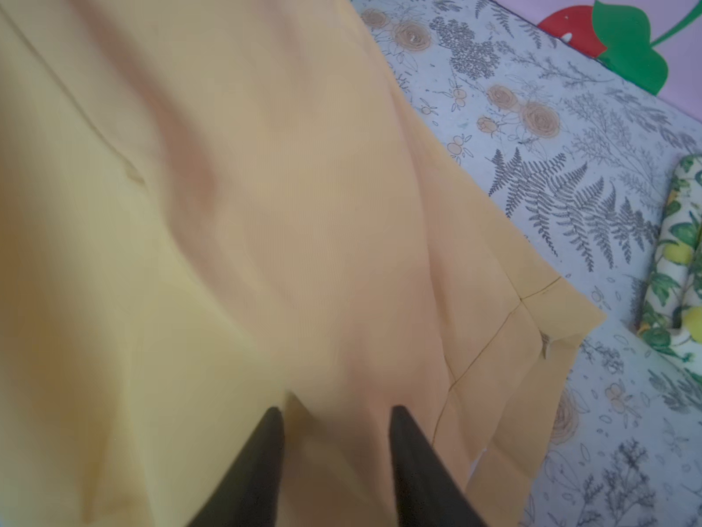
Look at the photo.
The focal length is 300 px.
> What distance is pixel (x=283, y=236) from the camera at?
Roughly 0.111m
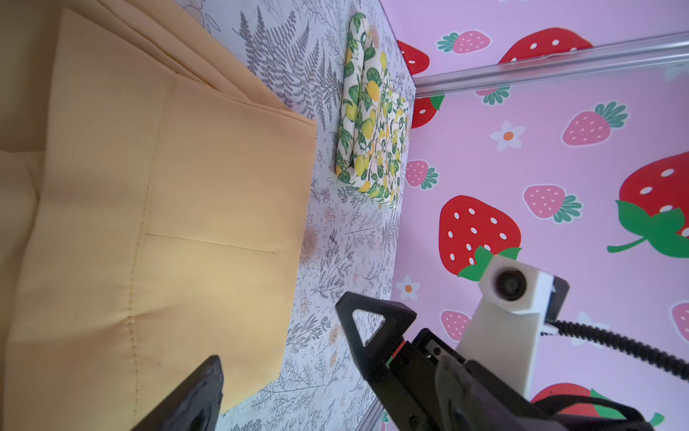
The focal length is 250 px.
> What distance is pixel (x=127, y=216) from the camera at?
Roughly 0.117m
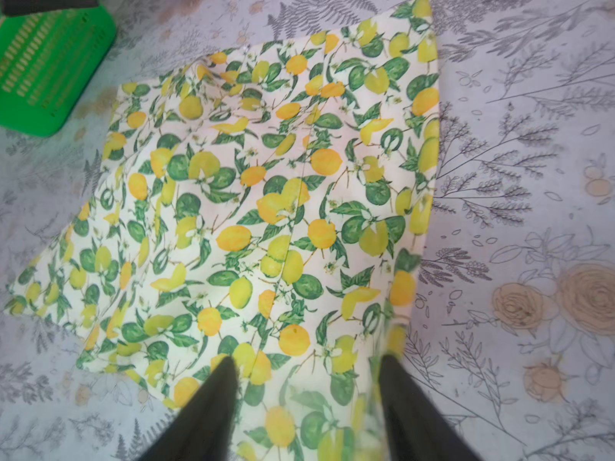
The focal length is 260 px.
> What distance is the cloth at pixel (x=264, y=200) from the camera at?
Roughly 0.204m
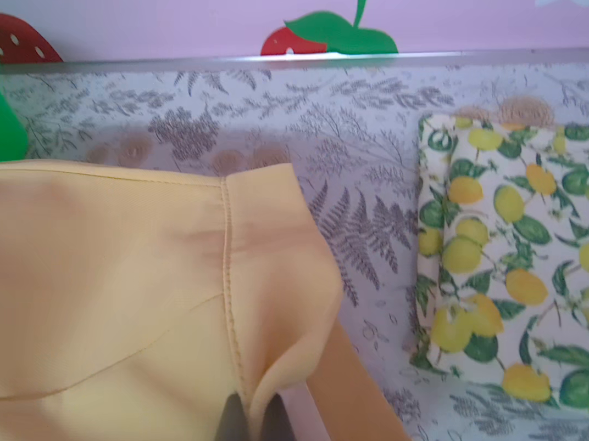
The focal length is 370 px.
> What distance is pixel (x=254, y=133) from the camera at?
Roughly 0.359m
